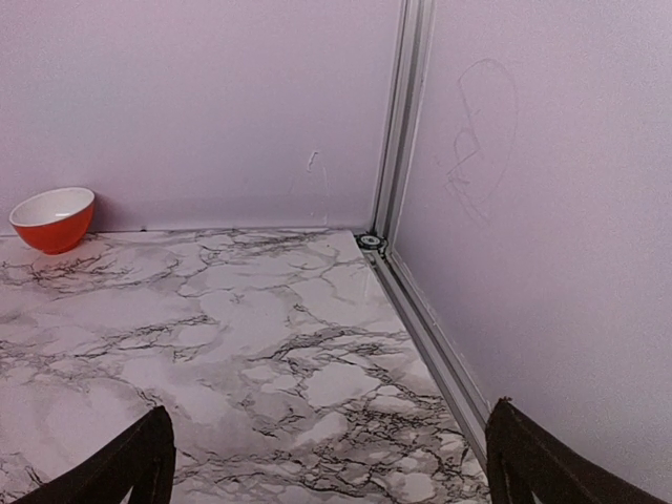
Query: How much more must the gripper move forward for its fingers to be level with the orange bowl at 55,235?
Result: Looks like 24.6 centimetres.
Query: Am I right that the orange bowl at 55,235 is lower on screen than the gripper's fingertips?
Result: No.
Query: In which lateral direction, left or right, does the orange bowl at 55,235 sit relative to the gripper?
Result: Left, I think.
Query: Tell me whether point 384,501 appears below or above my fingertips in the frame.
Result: Point 384,501 appears below the fingertips in the frame.
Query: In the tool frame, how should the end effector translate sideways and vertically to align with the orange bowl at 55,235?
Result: It's 31.0 centimetres to the left and 4.5 centimetres down in the gripper's frame.
